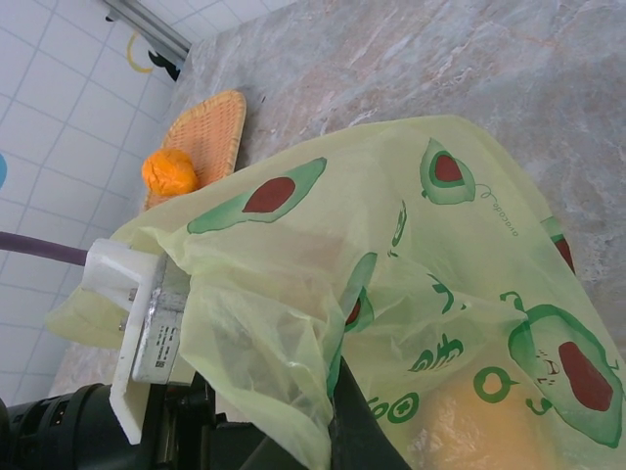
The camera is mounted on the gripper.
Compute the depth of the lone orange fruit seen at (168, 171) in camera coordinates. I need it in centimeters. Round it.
49 cm.
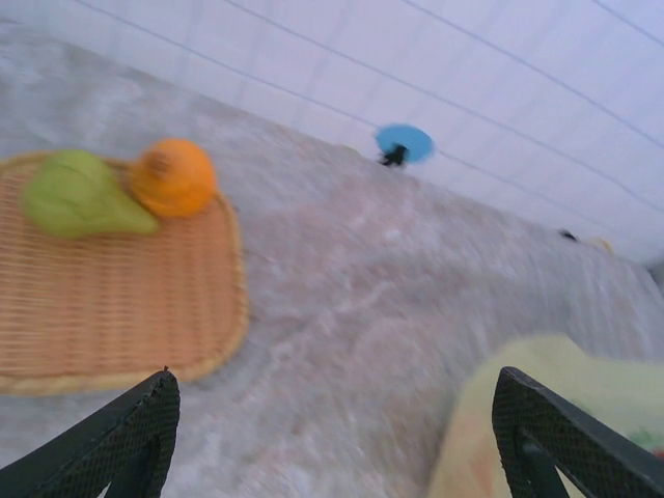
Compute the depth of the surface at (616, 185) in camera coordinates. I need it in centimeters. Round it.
64 cm.
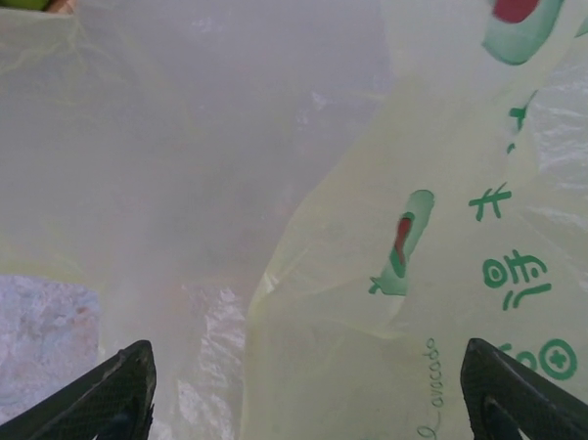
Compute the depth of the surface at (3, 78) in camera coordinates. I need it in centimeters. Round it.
33 cm.
